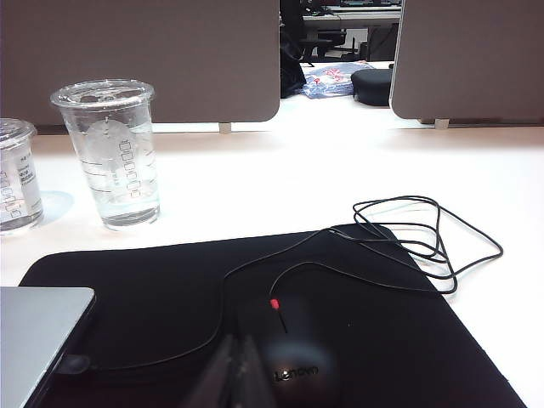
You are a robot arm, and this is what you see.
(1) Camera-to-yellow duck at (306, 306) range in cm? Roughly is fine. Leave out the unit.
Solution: Not found
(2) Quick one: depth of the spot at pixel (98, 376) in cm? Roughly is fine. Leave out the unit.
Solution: 26
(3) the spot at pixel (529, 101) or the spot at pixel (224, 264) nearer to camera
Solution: spot at pixel (224, 264)
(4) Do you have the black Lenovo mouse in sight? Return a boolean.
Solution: True
